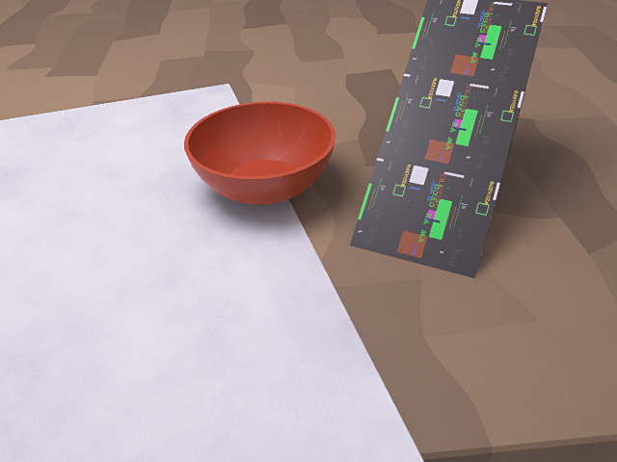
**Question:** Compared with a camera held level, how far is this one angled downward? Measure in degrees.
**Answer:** 40

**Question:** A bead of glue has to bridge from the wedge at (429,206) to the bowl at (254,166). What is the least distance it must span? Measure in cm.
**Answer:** 3

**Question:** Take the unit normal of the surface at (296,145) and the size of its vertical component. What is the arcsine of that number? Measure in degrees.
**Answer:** 39

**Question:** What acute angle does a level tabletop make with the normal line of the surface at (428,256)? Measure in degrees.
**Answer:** 55

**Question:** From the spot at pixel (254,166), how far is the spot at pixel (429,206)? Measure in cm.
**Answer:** 14

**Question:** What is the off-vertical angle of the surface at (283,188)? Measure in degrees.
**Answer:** 20

